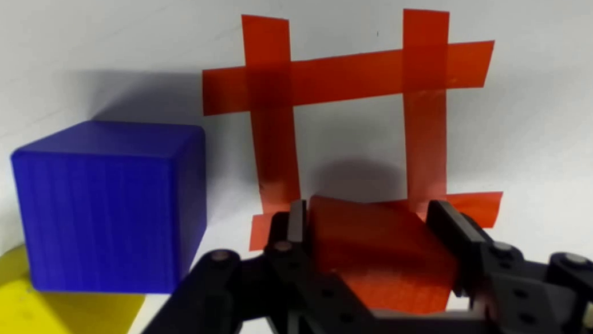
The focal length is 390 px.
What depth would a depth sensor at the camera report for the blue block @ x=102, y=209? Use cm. The z-distance from the camera to the blue block @ x=102, y=209 is 12.2 cm.
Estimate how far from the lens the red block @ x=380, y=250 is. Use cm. The distance from the camera to the red block @ x=380, y=250 is 13.4 cm.
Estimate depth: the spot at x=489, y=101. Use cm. The spot at x=489, y=101 is at a depth of 16.8 cm.
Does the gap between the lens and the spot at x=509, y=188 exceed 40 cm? no
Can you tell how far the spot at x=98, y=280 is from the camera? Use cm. The distance from the camera to the spot at x=98, y=280 comes out to 13.0 cm.
